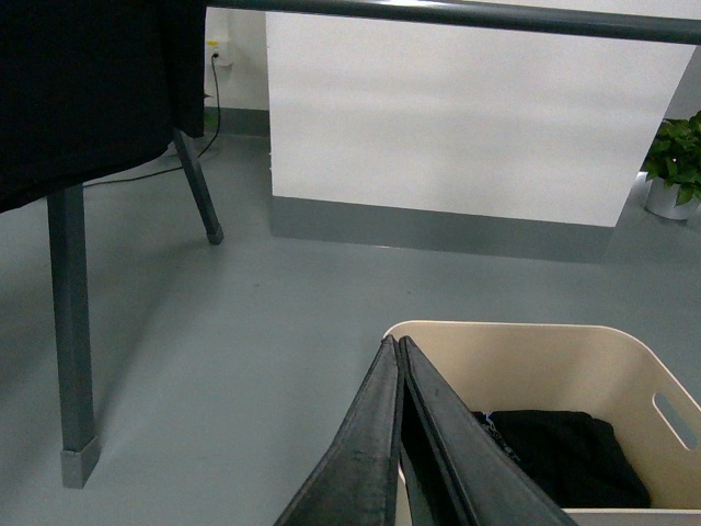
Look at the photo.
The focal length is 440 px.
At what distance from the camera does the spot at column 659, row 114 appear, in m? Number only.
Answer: 0.967
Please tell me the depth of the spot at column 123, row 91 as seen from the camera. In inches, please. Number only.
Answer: 16.9
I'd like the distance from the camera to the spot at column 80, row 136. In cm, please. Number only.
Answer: 40.7
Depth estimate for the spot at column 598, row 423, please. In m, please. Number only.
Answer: 0.633
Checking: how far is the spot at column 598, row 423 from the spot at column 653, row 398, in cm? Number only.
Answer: 9.6
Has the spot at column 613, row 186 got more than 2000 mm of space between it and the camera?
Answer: No.
